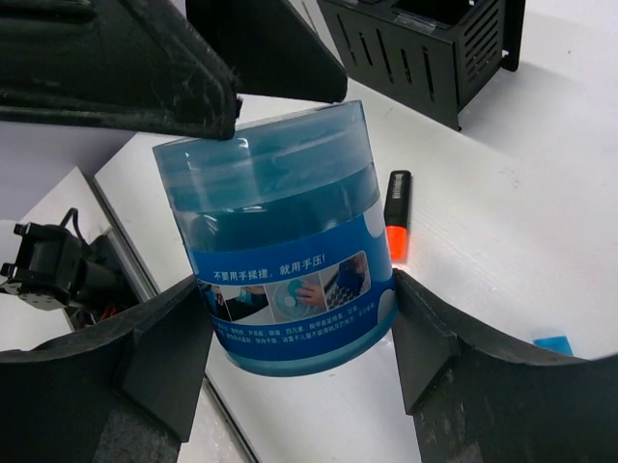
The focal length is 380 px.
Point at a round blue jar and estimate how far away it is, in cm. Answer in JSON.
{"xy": [280, 241], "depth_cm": 9.9}
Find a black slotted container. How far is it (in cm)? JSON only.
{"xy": [425, 48], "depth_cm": 36.0}
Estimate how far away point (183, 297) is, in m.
0.111
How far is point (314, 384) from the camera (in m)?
0.381
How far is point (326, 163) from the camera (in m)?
0.100
